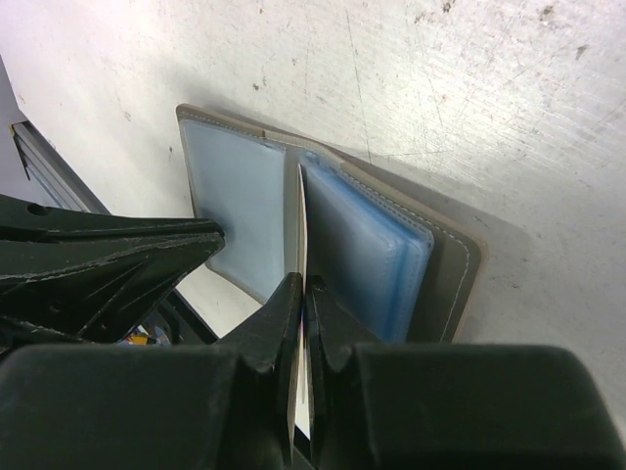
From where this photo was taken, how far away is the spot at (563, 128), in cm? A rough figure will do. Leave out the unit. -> 9
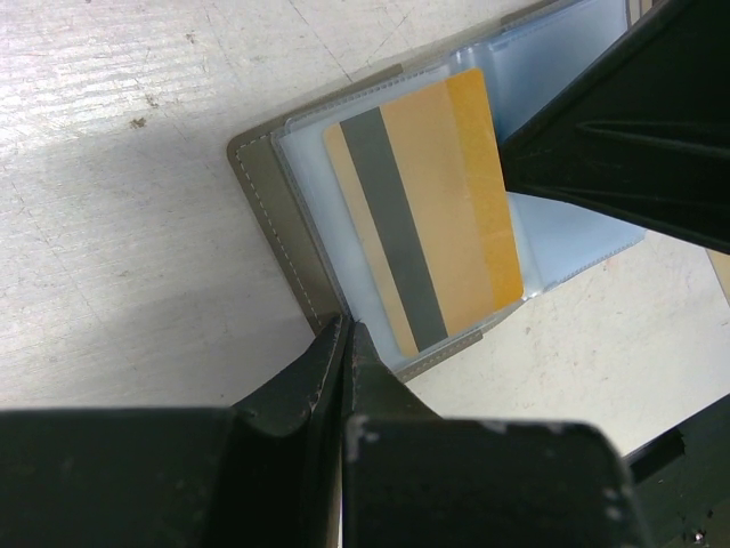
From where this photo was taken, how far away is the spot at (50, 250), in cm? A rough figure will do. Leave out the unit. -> 11
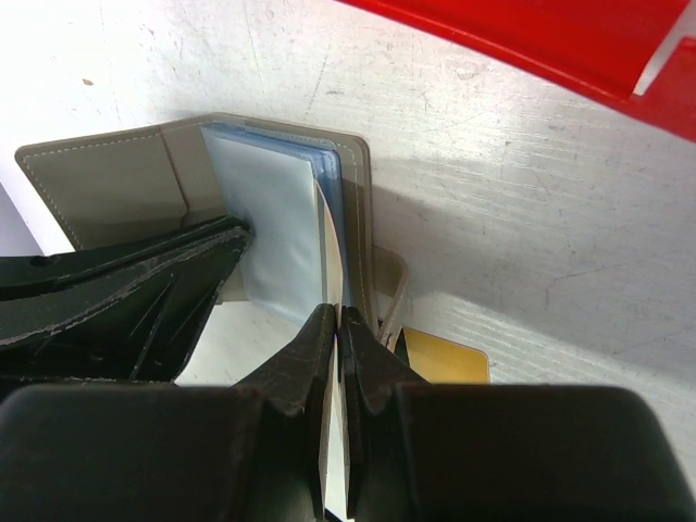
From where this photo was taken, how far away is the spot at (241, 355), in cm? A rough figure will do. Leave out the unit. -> 31
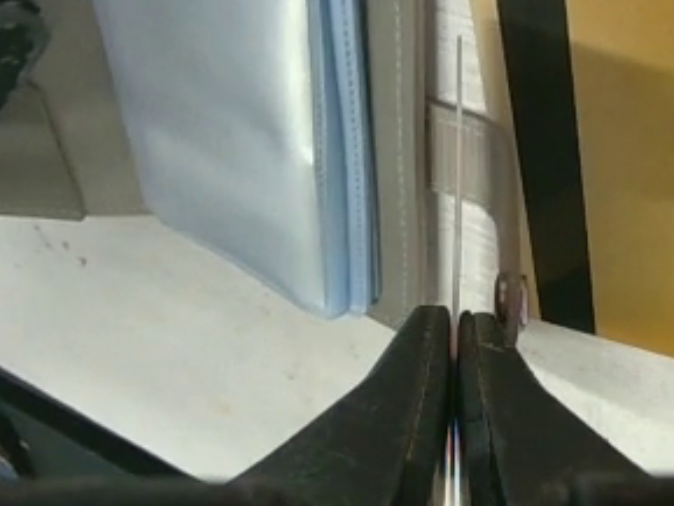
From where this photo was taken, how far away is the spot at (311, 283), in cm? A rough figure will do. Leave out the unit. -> 20
